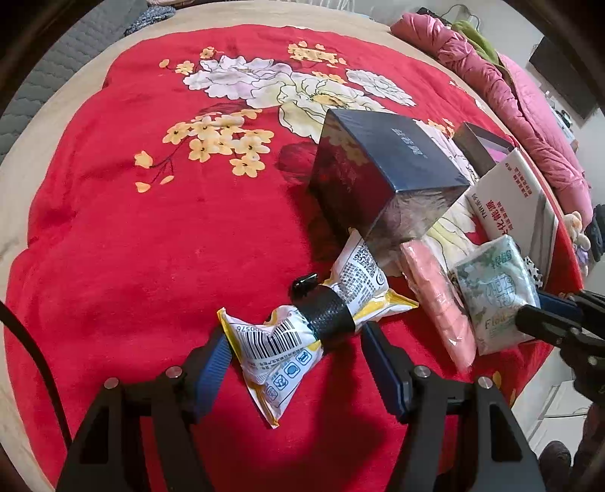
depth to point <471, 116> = 31.3 cm.
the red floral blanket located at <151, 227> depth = 12.2 cm.
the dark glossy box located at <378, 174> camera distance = 9.9 cm.
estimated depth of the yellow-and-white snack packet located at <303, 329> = 9.9 cm.
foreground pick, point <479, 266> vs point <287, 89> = Point <479, 266>.
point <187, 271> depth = 11.7 cm.
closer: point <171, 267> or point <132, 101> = Point <171, 267>.
